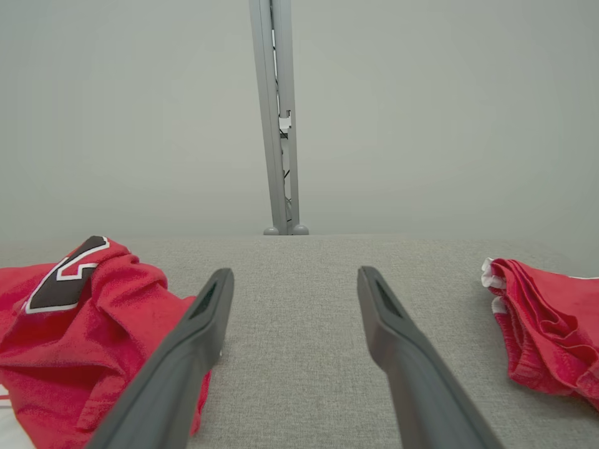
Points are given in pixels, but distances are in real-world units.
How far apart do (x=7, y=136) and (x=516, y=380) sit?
101.1 centimetres

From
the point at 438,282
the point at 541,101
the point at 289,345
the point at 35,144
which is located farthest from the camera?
the point at 35,144

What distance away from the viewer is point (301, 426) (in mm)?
196

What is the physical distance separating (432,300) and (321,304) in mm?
112

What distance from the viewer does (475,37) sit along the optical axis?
0.581 m

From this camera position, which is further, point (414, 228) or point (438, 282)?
point (414, 228)

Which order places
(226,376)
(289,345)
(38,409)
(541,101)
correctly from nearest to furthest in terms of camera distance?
(38,409) < (226,376) < (289,345) < (541,101)

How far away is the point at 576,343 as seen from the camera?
0.633ft

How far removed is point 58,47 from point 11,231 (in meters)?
0.512

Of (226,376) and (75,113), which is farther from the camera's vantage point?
(75,113)

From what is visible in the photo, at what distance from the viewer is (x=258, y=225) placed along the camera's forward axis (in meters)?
0.761

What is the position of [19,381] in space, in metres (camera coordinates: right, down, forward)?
(-0.174, 0.097, 0.173)

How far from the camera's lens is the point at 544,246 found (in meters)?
0.427

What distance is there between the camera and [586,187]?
0.680 meters

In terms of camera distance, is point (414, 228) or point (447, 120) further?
point (414, 228)

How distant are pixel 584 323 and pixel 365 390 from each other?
0.542 feet

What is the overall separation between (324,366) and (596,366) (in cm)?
17.4

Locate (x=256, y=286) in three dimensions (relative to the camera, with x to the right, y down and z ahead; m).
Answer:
(-0.049, 0.069, 0.335)

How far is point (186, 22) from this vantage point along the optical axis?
59.1 cm

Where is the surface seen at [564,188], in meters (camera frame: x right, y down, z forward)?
(0.583, -0.079, 0.686)

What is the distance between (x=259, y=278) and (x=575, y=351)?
0.277 meters

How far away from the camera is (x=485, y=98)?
0.622 meters

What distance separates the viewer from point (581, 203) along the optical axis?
0.696m
